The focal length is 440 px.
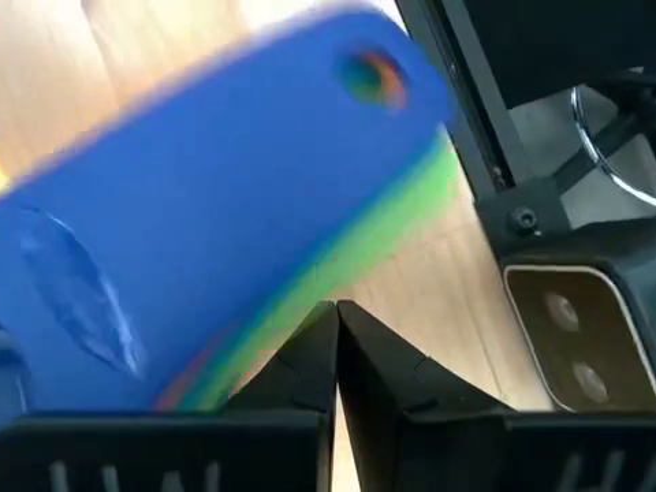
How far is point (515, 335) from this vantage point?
0.423 ft

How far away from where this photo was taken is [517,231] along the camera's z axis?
127 mm

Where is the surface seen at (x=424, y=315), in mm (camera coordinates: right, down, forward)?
(27, 20, 129)

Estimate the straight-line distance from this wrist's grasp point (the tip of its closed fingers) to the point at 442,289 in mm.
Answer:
37

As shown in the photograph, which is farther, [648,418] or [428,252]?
[428,252]

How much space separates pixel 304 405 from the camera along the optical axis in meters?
0.060

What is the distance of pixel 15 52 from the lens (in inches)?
5.04

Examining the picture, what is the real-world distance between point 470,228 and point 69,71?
0.420 feet

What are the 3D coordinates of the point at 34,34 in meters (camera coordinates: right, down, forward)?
(-0.089, -0.064, 0.128)

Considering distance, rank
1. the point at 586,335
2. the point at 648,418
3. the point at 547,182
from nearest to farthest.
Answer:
the point at 648,418 → the point at 586,335 → the point at 547,182

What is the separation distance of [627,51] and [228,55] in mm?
115

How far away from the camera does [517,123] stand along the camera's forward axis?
132mm

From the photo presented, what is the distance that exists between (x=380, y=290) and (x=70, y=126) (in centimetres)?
10.5

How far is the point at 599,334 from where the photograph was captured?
0.090 meters

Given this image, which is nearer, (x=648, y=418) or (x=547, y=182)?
(x=648, y=418)

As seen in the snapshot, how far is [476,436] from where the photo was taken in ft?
0.134

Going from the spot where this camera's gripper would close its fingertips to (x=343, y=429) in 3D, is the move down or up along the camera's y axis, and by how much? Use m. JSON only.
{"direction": "down", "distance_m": 0.033}

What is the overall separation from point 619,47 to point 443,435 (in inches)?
5.30

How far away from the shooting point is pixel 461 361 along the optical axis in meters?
0.129

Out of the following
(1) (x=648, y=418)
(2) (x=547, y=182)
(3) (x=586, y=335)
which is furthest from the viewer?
(2) (x=547, y=182)

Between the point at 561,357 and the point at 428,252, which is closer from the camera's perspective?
the point at 561,357

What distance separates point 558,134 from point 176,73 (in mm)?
112

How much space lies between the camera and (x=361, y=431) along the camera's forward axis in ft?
0.270

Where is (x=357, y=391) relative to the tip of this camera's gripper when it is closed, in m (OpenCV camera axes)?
(0.003, 0.007, -0.026)

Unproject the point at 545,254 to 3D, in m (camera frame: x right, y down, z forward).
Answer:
(0.049, 0.002, 0.103)

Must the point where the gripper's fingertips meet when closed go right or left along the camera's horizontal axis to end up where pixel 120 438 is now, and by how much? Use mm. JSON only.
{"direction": "left", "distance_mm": 19}
